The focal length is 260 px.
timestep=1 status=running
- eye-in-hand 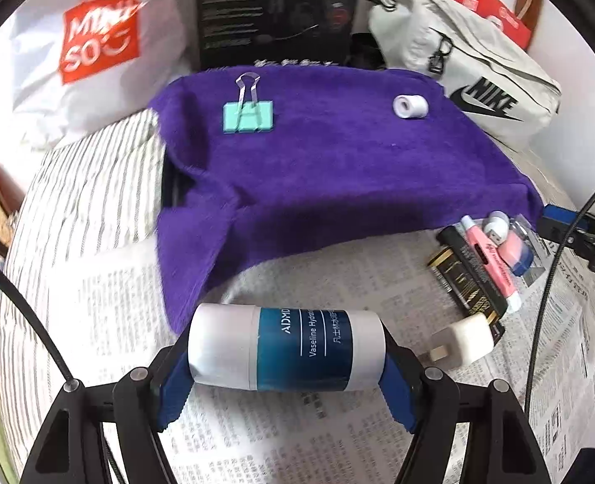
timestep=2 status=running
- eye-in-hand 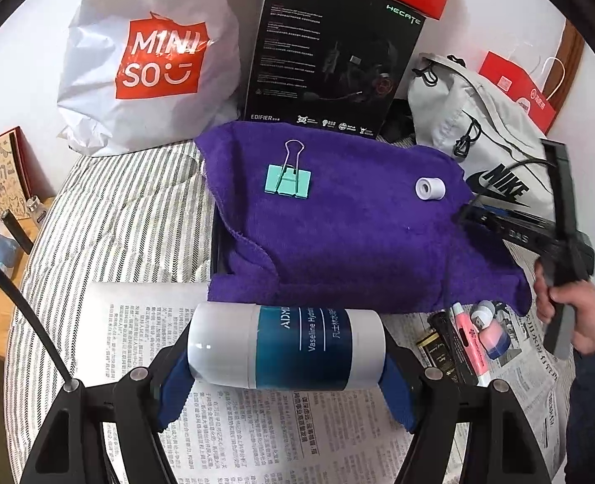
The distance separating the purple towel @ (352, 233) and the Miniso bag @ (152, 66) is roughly two hundred forty-seven millimetres.
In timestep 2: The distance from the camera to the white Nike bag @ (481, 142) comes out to two hundred eighty-eight millimetres.
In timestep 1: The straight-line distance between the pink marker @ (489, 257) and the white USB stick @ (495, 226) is thirty-four millimetres.
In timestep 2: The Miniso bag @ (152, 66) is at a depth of one hundred sixty-six millimetres.
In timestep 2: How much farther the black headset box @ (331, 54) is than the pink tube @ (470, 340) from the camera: seventy-six millimetres.
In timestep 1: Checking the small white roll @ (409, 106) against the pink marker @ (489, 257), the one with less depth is the pink marker.
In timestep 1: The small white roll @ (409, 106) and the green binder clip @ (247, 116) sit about one hundred eighty-three millimetres from each other.
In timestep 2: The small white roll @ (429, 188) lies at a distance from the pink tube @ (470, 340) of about one hundred eighty-eight millimetres.
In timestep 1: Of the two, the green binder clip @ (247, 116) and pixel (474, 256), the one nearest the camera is pixel (474, 256).
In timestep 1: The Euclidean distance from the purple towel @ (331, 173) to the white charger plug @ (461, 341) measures one hundred forty-one millimetres.
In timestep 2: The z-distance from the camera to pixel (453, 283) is two hundred twenty millimetres.
